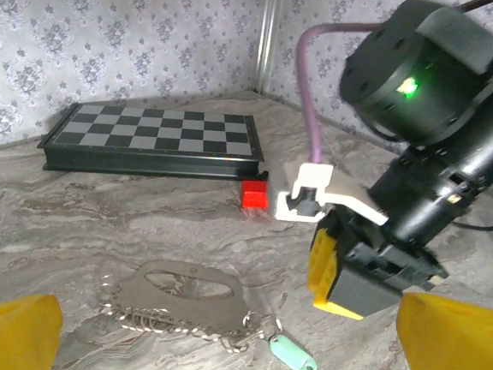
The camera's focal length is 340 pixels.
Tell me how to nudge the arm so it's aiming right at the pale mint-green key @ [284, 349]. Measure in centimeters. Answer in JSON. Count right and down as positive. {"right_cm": 5.6, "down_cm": 20.8}
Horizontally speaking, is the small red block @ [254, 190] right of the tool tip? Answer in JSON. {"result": true}
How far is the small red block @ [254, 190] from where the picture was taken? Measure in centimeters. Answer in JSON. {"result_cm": 49.1}
